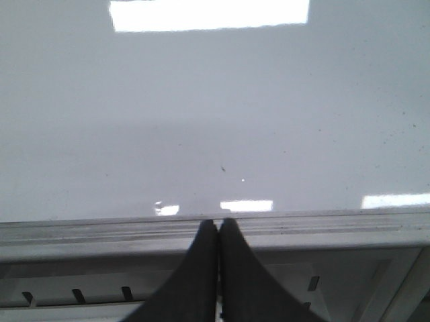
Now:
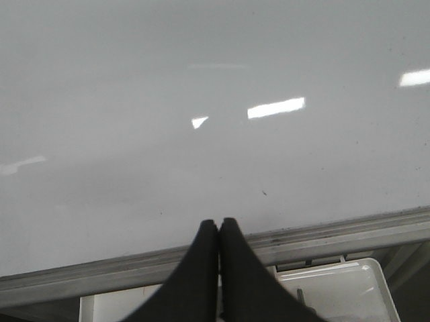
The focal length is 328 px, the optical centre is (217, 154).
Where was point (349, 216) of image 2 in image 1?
[308, 208]
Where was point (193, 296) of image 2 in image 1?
on the gripper
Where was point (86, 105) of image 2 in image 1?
[57, 47]
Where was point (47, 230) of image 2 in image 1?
out of view
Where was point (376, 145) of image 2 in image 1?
[338, 137]
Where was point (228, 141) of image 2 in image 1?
[194, 109]
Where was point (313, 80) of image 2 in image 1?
[283, 65]
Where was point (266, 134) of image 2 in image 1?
[233, 108]
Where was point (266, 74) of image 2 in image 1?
[240, 51]
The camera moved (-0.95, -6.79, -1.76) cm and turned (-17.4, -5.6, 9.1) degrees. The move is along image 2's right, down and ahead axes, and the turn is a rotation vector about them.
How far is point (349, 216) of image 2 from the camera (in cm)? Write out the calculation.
Same point in image 1: (308, 208)
Lens distortion: small
Without the rotation = (308, 208) rotated by (17.4, 5.6, -9.1) degrees = (344, 90)
Shift in y = 90 − 216 = -126 px
Pixels from centre = 90 − 154 = -64 px
Depth = (focal length × move down − pixels from centre × move ahead) ÷ shift = (328 × (-6.79) − (-64) × (-1.76)) ÷ (-126) = (-2227.12 − 112.64) ÷ (-126) = -2339.76 ÷ (-126) = 18.6 cm
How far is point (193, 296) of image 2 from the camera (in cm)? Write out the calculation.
Same point in image 1: it moves with the camera, so can't triangulate
Depth by eye ≈ 6.9 cm
